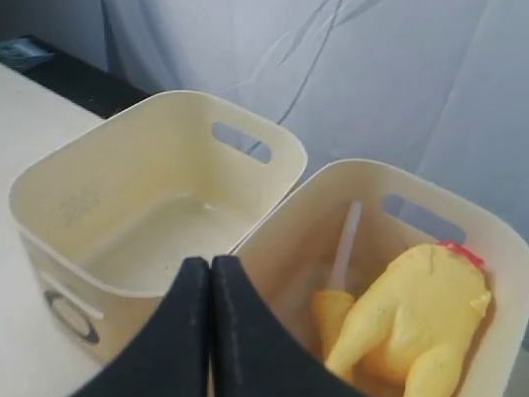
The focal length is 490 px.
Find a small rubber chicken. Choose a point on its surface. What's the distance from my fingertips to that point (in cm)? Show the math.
Where the fingertips would meet: at (208, 291), depth ≈ 12.0 cm
Small rubber chicken: at (411, 326), depth ≈ 37.3 cm
Ahead = object depth - fingertip depth = 37.3 - 12.0 = 25.3 cm
Right of the fingertips ≈ 15.3 cm
Down from the fingertips ≈ 9.3 cm
Straight-line distance = sqrt(ahead^2 + right^2 + down^2) = sqrt(25.3^2 + 15.3^2 + 9.3^2) = 31.0 cm
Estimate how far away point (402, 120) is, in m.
0.572
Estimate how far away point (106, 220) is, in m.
0.513
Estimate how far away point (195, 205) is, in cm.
58.7
